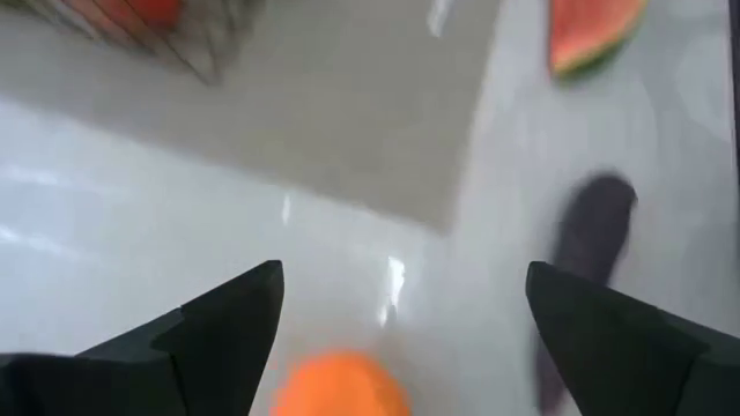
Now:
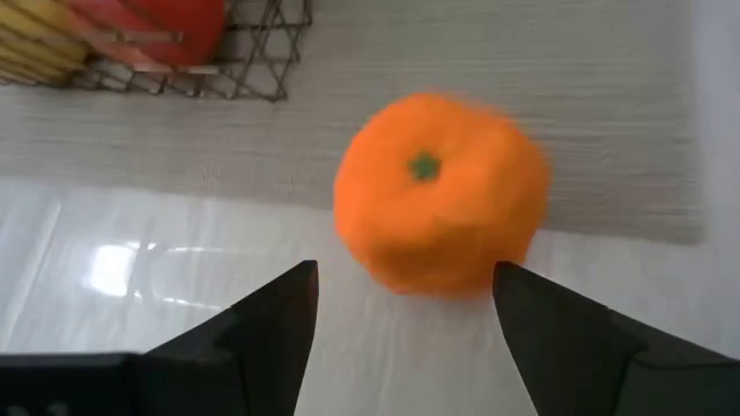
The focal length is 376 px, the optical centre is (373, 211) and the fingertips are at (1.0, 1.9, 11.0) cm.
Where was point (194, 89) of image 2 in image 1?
[136, 49]
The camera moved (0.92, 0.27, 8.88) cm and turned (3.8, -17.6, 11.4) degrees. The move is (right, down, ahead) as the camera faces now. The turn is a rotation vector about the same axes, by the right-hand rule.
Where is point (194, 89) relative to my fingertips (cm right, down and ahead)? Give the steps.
Match in image 1: (136, 49)
Lens distortion: small
With the camera's turn undone = (136, 49) rotated by (-3.8, 17.6, -11.4) degrees = (258, 129)
Shift in x = 258 − 194 = 64 px
Pixels from centre = 258 − 373 = -115 px
Depth = (focal length × move right − pixels from centre × move ahead) / shift = (376 × 0.92 − (-115) × 8.88) / 64 = (345.92 − (-1021.2)) / 64 = 1367.12 / 64 = 21.4 cm
Right of the camera = (x − centre x) × depth / focal length = (194 − 373) × 21.4 / 376 = -10.2 cm
Down from the camera = (y − centre y) × depth / focal length = (89 − 211) × 21.4 / 376 = -6.9 cm
Offset = (right, down, depth) − fingertips = (-10.2, -6.9, 21.4) − (1.0, 1.9, 11.0) = (-11.2, -8.8, 10.4) cm
Between the fingers? no
